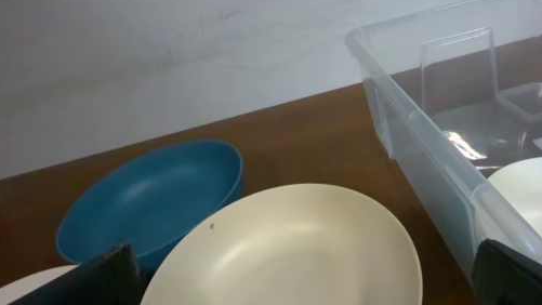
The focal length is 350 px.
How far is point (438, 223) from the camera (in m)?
0.296
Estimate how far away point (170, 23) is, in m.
0.534
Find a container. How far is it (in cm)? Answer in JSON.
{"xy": [510, 73], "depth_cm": 46.5}
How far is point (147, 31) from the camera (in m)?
0.535
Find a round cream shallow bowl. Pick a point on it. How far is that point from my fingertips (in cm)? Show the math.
Where the fingertips would meet: at (307, 261), depth ≈ 9.5 cm
Round cream shallow bowl: at (299, 262), depth ≈ 31.2 cm
Ahead = object depth - fingertip depth = 31.2 - 9.5 = 21.7 cm
Right of the fingertips ≈ -1.0 cm
Down from the fingertips ≈ 7.8 cm
Straight-line distance = sqrt(ahead^2 + right^2 + down^2) = sqrt(21.7^2 + (-1.0)^2 + 7.8^2) = 23.1 cm
